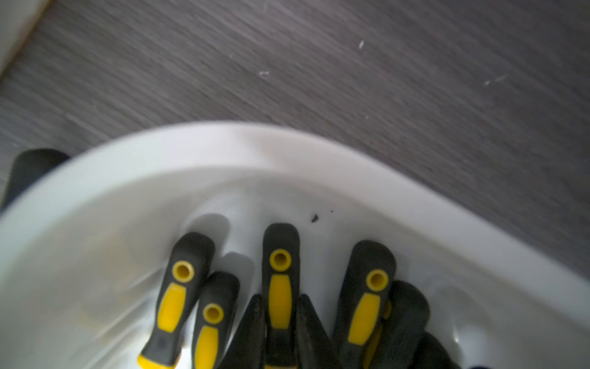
Work out how far the point at x=388, y=268 is from the camera's viewpoint.
approx. 0.079 meters
Work out how far the point at x=261, y=116 is from the camera's viewpoint.
approx. 0.090 meters
Work out how far the point at x=207, y=344 is from the camera's viewpoint.
approx. 0.082 meters
Work out how far the point at x=185, y=210 is from the camera's viewpoint.
approx. 0.089 meters
Work out how far the point at x=467, y=26 is from the camera's viewpoint.
approx. 0.084 meters
Work out how far the point at x=84, y=118 is from the camera's viewpoint.
approx. 0.091 meters
In this picture, how far from the camera is the point at x=308, y=240?
approx. 0.090 meters
